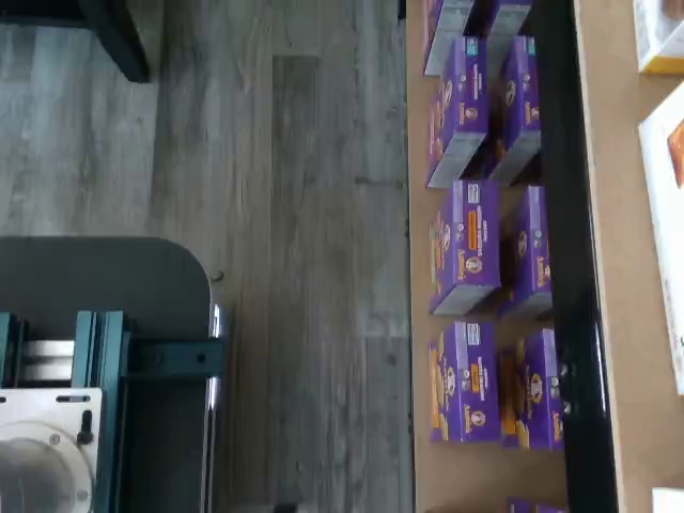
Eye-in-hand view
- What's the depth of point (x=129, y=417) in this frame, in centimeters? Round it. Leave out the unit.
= 66
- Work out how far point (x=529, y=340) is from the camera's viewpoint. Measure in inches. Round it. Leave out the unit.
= 33
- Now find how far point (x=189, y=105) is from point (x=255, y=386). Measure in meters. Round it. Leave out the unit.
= 0.51
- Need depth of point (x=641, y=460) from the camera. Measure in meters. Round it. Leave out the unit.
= 0.30
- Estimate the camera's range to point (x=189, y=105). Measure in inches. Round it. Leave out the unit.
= 45
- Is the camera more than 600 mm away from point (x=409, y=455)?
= yes
